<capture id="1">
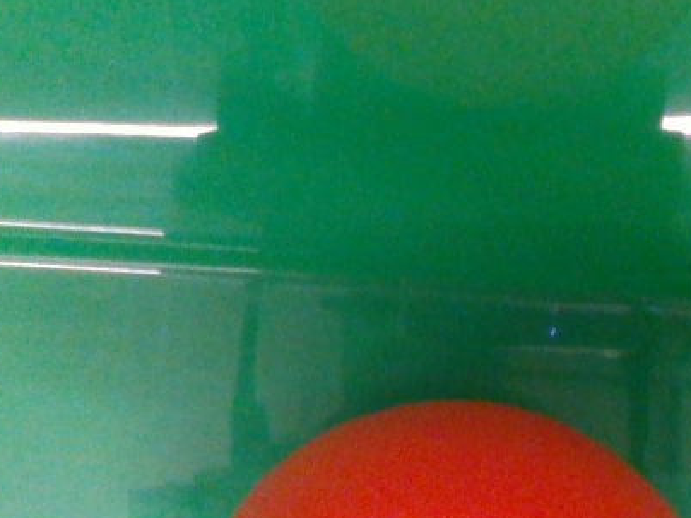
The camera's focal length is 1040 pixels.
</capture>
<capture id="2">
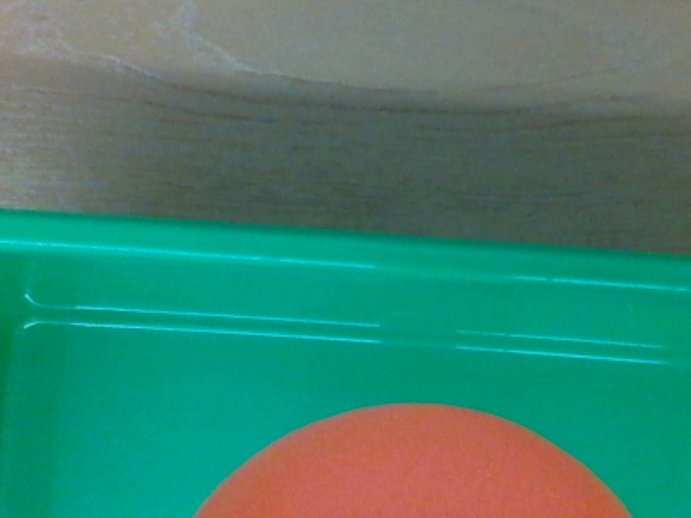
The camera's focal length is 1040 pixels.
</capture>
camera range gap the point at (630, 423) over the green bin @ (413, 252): 11.5 centimeters
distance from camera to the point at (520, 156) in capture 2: 43.3 centimeters
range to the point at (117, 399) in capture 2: 43.5 centimeters
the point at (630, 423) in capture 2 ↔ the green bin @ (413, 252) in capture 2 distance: 16.5 centimeters
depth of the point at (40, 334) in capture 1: 18.3 centimeters
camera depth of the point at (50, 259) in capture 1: 18.3 centimeters
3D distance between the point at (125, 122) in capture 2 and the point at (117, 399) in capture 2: 11.5 centimeters
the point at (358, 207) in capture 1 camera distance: 18.0 centimeters
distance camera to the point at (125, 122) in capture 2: 44.7 centimeters
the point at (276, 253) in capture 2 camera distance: 30.7 centimeters
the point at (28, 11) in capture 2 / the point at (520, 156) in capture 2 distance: 21.6 centimeters
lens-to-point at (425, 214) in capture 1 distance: 17.9 centimeters
